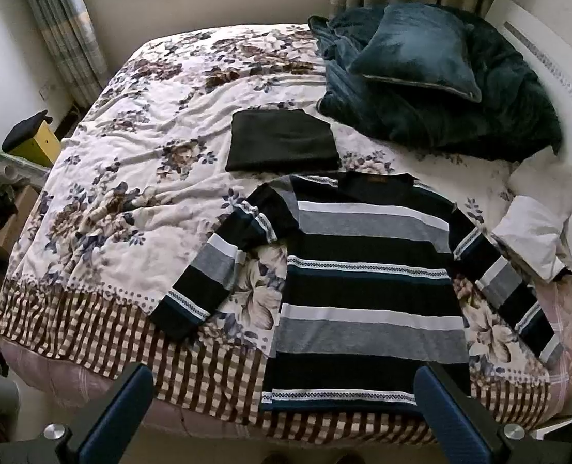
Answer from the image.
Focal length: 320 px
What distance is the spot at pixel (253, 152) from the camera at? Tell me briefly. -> 865 mm from the camera.
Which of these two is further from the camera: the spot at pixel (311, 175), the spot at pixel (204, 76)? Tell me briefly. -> The spot at pixel (204, 76) is deeper.
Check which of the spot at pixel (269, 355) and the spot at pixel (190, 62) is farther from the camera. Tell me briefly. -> I think the spot at pixel (190, 62).
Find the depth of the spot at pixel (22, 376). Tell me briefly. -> 593 mm or so.
